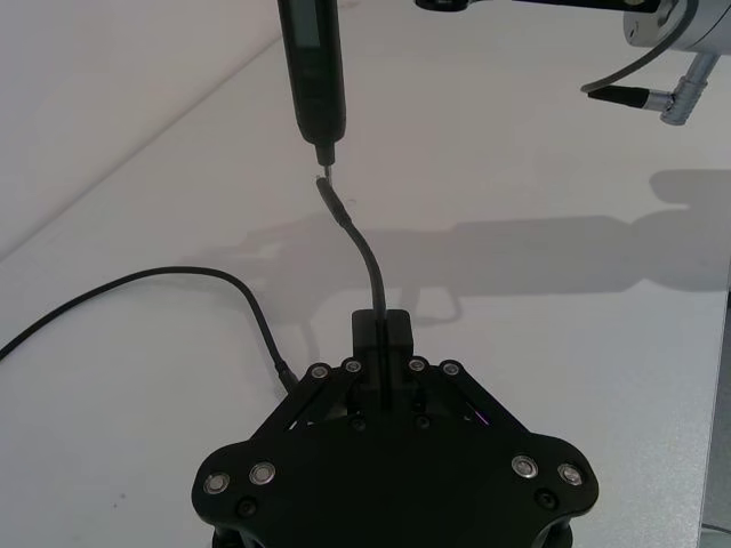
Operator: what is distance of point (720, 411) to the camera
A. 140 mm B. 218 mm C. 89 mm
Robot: B. 218 mm
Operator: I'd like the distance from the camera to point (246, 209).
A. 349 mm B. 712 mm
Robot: A. 349 mm
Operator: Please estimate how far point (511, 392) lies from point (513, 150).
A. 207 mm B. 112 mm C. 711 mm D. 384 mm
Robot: A. 207 mm
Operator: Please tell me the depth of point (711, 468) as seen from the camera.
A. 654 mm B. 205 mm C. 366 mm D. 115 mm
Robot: B. 205 mm
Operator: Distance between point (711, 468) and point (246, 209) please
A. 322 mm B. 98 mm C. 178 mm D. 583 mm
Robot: A. 322 mm
